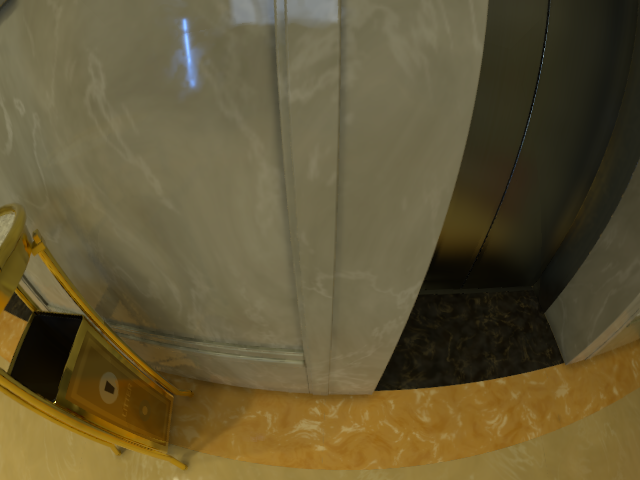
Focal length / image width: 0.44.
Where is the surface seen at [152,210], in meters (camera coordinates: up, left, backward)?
(0.043, 0.246, -0.362)

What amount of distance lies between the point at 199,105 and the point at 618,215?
117.9cm

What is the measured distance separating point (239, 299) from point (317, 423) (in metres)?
0.522

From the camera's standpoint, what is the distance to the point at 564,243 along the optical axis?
86.2cm

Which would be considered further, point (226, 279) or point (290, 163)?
point (226, 279)

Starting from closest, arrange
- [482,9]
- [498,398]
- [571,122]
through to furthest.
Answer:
[482,9], [571,122], [498,398]

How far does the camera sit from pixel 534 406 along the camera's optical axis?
0.672 meters

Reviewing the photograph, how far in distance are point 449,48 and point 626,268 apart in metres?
0.976

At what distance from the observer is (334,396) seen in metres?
0.794

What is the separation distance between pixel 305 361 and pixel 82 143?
62.7 centimetres

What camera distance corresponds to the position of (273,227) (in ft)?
1.227

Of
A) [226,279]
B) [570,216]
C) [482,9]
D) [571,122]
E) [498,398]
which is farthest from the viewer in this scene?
[570,216]

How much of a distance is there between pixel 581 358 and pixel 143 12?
5.136 ft

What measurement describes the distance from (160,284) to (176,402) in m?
0.553

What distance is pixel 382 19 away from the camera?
0.630 ft

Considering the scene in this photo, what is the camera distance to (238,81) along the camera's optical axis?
0.811 feet

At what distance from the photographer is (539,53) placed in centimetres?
46.9

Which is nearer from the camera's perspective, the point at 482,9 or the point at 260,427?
the point at 482,9

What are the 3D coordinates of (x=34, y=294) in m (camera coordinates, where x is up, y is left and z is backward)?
(-0.185, 0.970, -0.592)

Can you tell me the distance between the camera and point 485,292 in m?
1.079

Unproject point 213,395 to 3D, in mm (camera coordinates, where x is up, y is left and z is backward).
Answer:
(-508, 348, -781)

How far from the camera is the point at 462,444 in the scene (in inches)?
24.86

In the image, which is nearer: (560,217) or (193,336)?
(193,336)
